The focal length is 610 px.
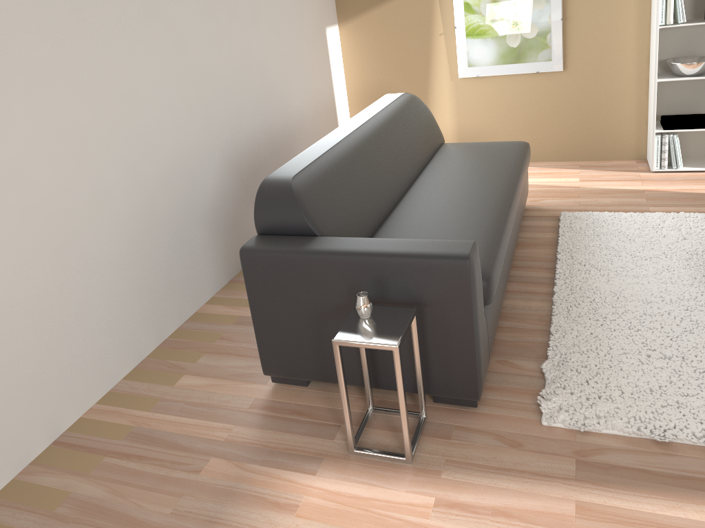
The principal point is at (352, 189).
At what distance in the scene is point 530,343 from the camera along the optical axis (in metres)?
2.64

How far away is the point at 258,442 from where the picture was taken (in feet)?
7.41

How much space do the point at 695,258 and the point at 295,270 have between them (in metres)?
2.13

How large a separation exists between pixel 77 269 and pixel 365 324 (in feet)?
4.21

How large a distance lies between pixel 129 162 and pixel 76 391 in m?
1.02

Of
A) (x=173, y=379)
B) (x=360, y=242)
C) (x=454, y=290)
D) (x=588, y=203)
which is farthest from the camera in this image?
(x=588, y=203)

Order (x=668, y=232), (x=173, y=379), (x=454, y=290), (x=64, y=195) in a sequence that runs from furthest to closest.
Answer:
(x=668, y=232) > (x=173, y=379) > (x=64, y=195) > (x=454, y=290)

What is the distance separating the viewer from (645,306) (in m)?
2.74

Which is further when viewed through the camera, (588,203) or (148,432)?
(588,203)

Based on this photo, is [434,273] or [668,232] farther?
[668,232]

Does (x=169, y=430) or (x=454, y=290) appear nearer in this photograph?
(x=454, y=290)

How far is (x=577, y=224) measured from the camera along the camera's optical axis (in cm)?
368

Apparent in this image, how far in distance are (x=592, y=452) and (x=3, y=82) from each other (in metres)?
2.43

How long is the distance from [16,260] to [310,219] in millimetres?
1101

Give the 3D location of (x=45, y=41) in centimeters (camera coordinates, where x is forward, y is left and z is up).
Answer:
(238, 121, 58)

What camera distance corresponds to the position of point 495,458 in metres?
2.04

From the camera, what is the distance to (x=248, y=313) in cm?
320

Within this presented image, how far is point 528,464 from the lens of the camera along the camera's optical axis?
200 centimetres

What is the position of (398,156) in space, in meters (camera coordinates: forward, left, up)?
(3.36, -0.25, 0.18)

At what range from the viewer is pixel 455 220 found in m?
2.81

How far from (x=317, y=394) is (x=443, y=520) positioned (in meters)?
0.79

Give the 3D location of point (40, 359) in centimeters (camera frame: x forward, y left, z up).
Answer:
(235, 121, -66)

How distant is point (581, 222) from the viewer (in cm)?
370
